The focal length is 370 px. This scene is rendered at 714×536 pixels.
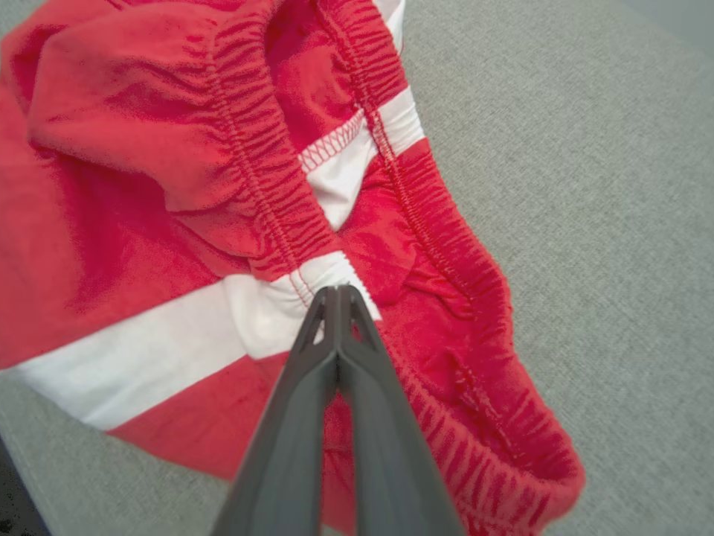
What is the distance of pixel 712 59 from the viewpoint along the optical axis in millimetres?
231

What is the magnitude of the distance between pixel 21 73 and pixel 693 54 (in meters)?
0.343

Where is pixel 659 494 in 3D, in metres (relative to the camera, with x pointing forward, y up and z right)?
(0.119, -0.071, 0.095)

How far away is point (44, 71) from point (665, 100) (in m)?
0.274

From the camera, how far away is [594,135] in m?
0.177

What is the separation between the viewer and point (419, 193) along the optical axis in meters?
0.136

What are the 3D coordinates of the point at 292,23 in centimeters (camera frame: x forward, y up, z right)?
(11.6, 7.9, -2.0)

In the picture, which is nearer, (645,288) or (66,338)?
(66,338)

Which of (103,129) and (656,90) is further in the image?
(656,90)

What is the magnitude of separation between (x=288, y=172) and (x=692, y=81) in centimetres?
24.9

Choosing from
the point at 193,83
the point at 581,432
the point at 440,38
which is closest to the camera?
the point at 193,83

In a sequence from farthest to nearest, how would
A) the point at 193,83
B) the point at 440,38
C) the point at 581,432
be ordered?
the point at 440,38, the point at 581,432, the point at 193,83

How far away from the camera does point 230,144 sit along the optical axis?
0.330 feet

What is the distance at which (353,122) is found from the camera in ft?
0.389

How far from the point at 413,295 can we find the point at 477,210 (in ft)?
0.152

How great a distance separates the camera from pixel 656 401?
0.130 meters

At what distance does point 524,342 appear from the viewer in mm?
133

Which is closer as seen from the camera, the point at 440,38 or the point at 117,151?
the point at 117,151

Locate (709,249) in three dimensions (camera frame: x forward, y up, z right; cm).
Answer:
(15.9, 0.8, 14.6)

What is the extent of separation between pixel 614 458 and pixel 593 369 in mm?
28

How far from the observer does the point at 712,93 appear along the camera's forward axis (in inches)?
8.36

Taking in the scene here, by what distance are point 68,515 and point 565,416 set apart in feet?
0.566

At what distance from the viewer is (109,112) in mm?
100
